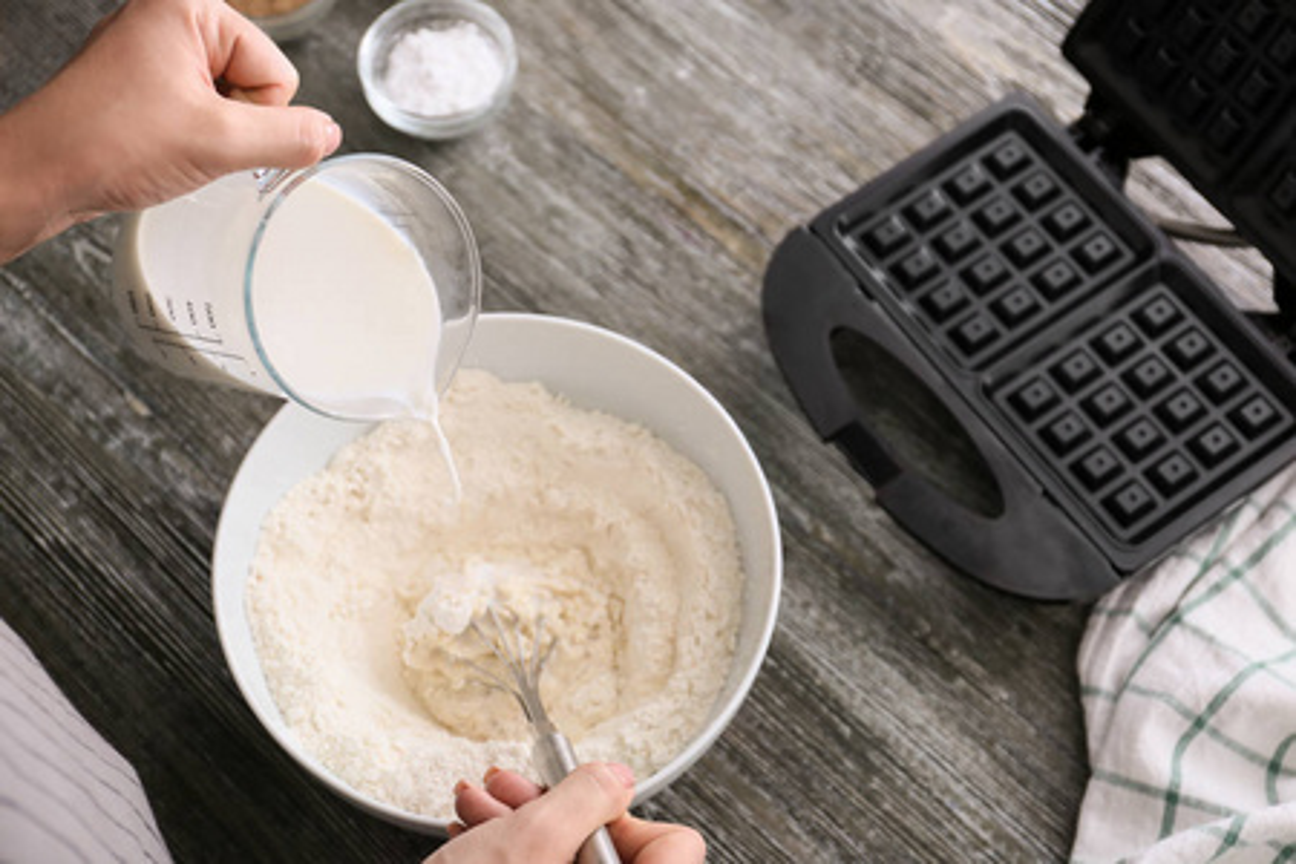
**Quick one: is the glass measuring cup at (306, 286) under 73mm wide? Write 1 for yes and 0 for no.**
0

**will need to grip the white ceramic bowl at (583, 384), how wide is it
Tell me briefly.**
About 240mm.

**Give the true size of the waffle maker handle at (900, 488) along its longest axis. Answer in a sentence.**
I'd say 200mm.

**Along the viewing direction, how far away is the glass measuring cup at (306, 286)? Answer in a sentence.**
Its depth is about 806mm.

